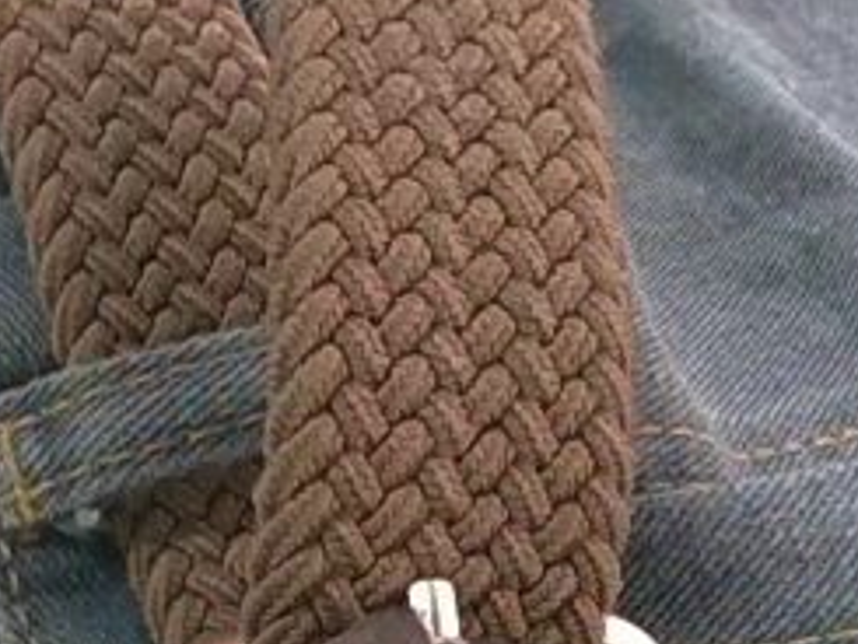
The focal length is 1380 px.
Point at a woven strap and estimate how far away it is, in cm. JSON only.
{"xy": [425, 250], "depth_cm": 10.6}
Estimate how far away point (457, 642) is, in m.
0.094
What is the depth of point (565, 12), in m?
0.118
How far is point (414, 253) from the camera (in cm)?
10.6
